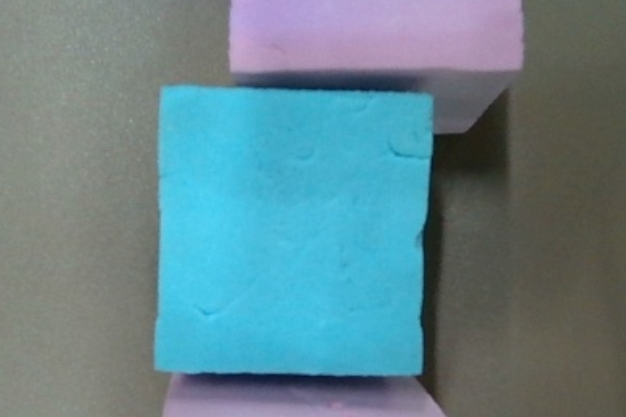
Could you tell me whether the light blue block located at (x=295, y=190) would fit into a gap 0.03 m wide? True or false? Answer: False
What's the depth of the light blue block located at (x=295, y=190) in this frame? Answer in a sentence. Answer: In camera coordinates, the light blue block located at (x=295, y=190) has a depth of 13.2 cm.
